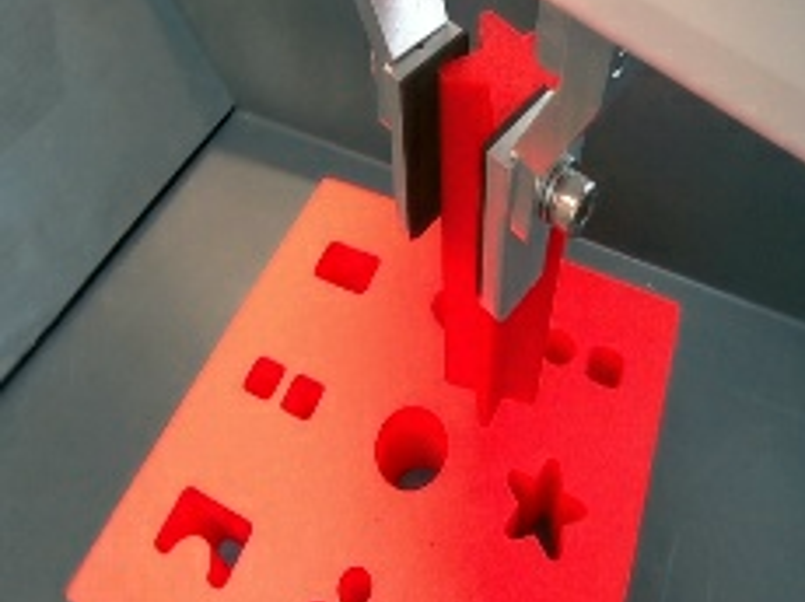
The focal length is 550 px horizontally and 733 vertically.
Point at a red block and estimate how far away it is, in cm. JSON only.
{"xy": [334, 561], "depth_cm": 24.5}
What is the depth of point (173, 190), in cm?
44.1
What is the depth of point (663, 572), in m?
0.284
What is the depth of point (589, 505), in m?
0.251
